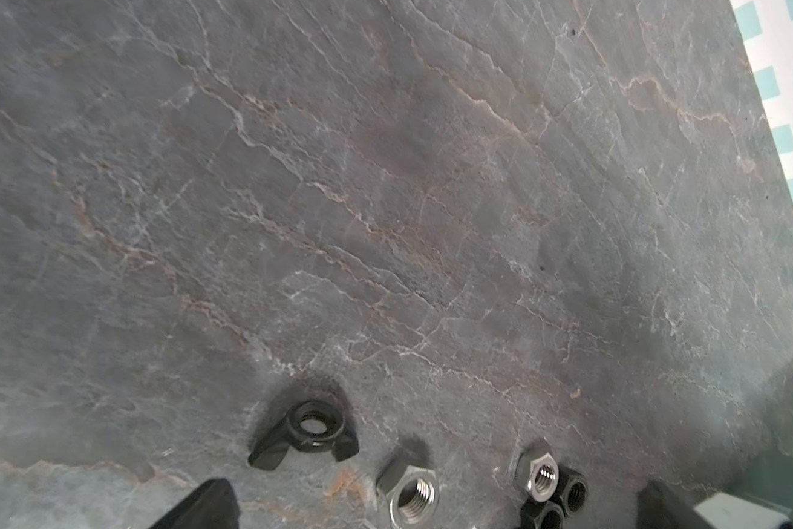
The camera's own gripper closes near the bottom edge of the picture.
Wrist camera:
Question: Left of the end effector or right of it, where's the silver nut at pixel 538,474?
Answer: Hmm, right.

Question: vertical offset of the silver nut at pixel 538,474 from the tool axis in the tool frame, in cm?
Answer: It's 9.5 centimetres down in the gripper's frame.

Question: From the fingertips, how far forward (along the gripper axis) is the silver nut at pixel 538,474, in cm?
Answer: 8.4 centimetres or so.

